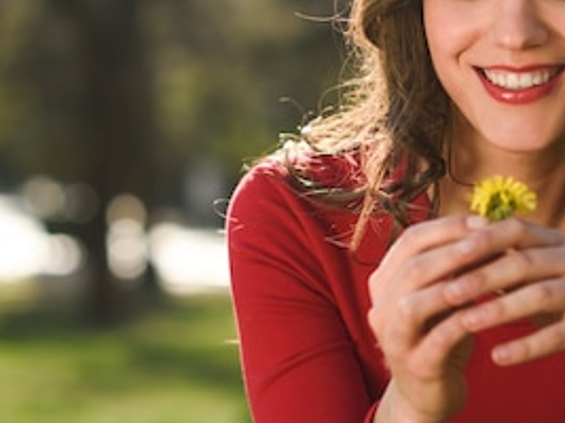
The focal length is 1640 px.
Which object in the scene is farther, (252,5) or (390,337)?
(252,5)

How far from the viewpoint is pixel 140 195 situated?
25.8 metres

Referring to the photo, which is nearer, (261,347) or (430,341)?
(430,341)

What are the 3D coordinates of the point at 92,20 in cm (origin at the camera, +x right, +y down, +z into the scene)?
(-284, -286, 2457)

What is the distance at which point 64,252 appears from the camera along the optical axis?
38.9 meters

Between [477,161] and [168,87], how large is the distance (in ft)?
107

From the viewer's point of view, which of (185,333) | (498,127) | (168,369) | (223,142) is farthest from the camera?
(223,142)

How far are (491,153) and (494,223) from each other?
93 centimetres

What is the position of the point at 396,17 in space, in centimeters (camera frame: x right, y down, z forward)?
(23, -39, 327)

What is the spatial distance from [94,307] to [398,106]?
2223 cm

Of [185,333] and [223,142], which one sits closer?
[185,333]

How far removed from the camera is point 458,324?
2526 millimetres

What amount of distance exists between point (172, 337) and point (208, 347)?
1709mm

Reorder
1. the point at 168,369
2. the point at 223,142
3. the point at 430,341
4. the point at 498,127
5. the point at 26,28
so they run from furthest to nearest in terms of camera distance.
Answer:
the point at 223,142
the point at 26,28
the point at 168,369
the point at 498,127
the point at 430,341

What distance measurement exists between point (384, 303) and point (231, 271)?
885 millimetres

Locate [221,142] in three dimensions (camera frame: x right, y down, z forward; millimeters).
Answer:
(-1466, -1647, 39338)

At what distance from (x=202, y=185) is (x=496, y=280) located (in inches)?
2307

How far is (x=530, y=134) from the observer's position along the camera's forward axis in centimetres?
315

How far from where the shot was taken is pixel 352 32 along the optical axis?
3.42 m

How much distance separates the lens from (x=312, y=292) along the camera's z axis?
133 inches

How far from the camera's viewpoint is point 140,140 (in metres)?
24.9

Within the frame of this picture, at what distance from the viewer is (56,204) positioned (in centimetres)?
3969

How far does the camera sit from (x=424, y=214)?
3.38 m
